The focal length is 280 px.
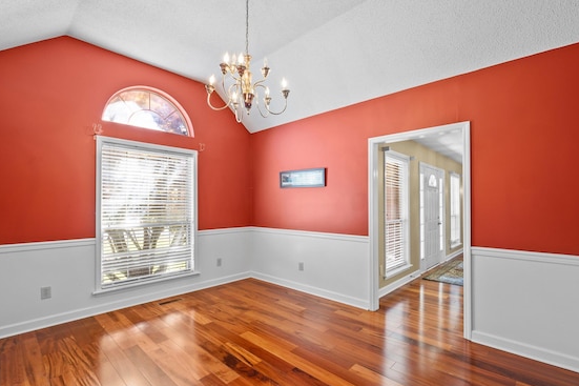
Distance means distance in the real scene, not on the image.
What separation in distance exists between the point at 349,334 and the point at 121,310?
2701 millimetres

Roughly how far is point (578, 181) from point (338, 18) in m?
2.48

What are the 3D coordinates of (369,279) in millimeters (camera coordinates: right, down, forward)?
(982, 1073, 3496)

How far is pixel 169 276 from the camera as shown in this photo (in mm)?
3846

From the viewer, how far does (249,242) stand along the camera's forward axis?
4.94 m

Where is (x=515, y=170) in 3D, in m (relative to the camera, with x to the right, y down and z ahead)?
(2.02, -0.19, 2.61)

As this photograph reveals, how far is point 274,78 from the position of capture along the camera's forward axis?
3.81 metres

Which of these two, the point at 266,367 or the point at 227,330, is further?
the point at 227,330

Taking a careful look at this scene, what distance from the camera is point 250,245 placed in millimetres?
4938

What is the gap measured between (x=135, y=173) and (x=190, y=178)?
778 mm

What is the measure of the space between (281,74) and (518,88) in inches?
98.8

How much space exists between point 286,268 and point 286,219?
777 mm

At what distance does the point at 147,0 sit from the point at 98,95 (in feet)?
4.55

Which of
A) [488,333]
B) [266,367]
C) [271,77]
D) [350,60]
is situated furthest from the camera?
[271,77]

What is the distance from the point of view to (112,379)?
2.02m

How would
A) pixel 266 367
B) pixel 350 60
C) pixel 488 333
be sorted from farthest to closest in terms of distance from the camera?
1. pixel 350 60
2. pixel 488 333
3. pixel 266 367

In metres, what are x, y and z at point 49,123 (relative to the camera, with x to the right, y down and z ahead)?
(-2.59, -0.75, 2.94)

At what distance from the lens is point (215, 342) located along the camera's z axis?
102 inches

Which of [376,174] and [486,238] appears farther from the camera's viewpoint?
[376,174]

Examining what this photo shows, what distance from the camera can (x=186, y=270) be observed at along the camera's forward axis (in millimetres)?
4066

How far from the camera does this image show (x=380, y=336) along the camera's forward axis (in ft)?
9.09

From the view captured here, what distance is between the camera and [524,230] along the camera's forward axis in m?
2.56

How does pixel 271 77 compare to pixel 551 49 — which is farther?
pixel 271 77
